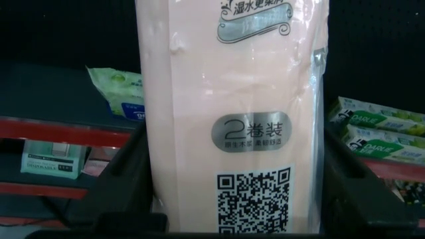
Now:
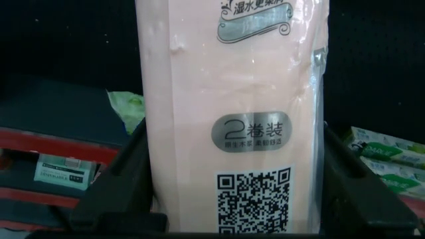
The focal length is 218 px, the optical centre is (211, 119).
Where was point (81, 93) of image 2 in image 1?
[61, 76]
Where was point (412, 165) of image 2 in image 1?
[396, 131]
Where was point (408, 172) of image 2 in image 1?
[392, 136]
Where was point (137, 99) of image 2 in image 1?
[119, 76]
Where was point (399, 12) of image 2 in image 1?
out of view
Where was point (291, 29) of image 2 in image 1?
moved
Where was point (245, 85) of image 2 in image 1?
moved
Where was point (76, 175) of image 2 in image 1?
[64, 164]
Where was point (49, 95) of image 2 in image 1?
[27, 80]
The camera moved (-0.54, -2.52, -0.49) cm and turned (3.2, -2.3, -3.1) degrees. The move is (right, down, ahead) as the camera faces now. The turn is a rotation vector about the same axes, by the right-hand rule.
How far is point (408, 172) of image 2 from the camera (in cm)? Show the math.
Match in image 1: (392, 136)
Lens distortion: small
Corrected for the turn = (392, 136) rotated by (-3.2, 2.3, 3.1) degrees = (407, 160)
Disparity in y = 160 - 172 = -12 px
Pixels from centre = 160 - 119 = 41 px
Depth = (focal length * move down - pixels from centre * move ahead) / disparity = (218 * (-2.52) - 41 * (-0.49)) / (-12) = (-549.36 - (-20.09)) / (-12) = -529.27 / (-12) = 44.1 cm
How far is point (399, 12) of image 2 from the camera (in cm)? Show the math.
Match in image 1: out of view, so can't triangulate
Estimated depth ~ 45.9 cm
